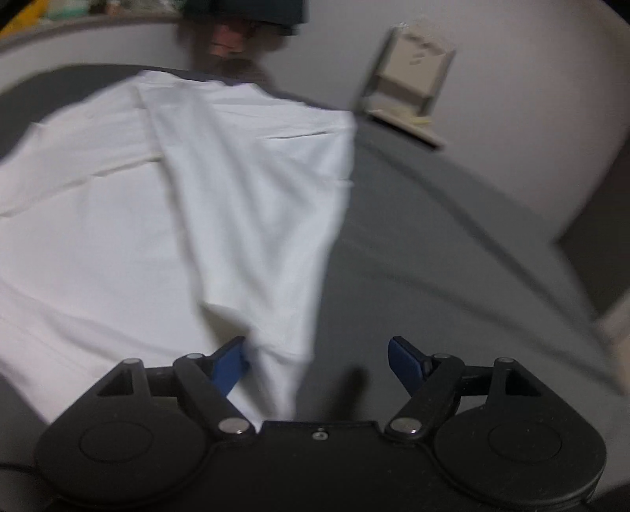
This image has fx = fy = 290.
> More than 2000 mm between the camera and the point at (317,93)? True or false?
false
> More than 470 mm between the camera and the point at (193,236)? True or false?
false
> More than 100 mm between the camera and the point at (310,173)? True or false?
true
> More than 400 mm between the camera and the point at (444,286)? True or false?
false
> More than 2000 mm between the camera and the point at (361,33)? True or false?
false
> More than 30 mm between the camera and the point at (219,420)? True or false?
true
